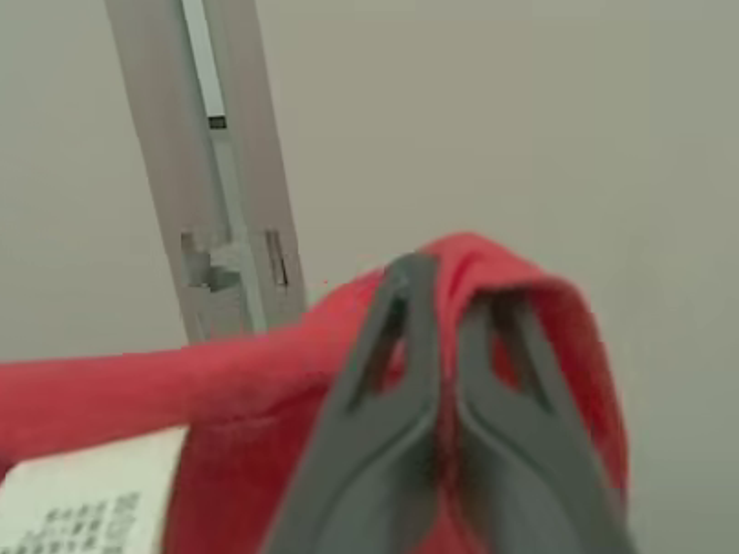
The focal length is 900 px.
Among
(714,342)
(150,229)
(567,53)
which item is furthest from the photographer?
(150,229)

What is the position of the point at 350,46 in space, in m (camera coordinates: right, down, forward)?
(-0.009, -0.117, 0.455)

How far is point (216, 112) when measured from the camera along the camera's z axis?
488 mm

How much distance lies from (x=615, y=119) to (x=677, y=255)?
78 mm

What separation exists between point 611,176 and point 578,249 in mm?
43

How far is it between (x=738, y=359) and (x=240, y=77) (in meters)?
0.300

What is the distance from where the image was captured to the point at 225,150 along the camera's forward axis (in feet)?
1.625

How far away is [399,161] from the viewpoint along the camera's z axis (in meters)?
0.472

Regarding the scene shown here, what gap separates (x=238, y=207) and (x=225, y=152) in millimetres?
32

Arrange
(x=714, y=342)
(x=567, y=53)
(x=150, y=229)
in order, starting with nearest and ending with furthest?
(x=567, y=53) → (x=714, y=342) → (x=150, y=229)

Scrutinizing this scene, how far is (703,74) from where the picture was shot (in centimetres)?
41.9

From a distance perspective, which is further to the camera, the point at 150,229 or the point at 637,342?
the point at 150,229

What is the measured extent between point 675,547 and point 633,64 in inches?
10.99

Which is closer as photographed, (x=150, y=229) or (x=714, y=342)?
(x=714, y=342)

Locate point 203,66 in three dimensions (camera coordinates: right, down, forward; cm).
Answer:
(-8.7, -11.2, 47.9)

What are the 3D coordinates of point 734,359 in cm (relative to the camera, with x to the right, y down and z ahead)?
(19.2, 4.3, 47.0)

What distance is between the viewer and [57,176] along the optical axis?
523 millimetres

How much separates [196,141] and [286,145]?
5.2cm

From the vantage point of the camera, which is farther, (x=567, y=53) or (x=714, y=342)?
(x=714, y=342)

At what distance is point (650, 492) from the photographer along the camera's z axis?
51.3cm

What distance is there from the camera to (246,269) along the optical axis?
520 mm

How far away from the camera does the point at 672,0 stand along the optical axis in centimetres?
40.9

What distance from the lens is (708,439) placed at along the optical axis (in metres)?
0.492
